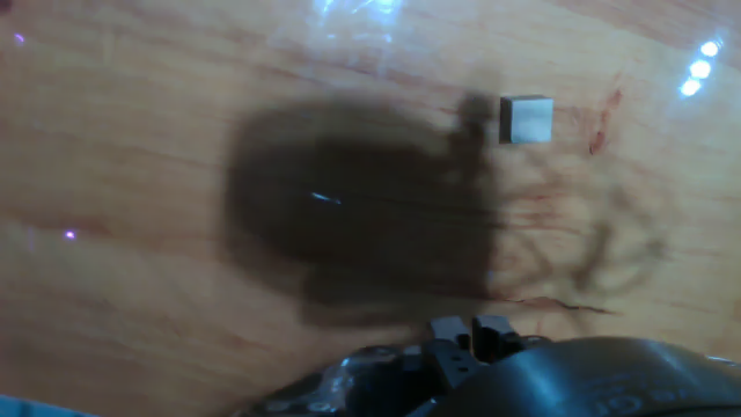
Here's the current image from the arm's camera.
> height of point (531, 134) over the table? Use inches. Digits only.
1.1
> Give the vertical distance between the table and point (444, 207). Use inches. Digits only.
0.0
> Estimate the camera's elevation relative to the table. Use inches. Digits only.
15.7
